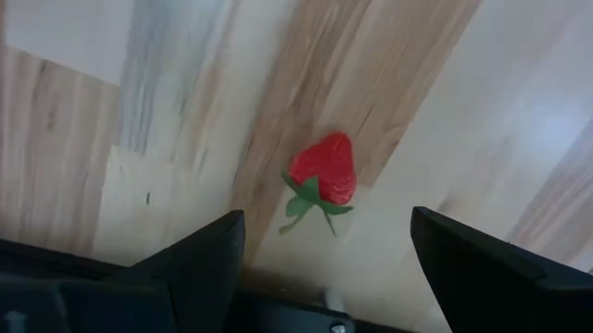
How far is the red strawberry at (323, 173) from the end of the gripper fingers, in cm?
3.0 cm
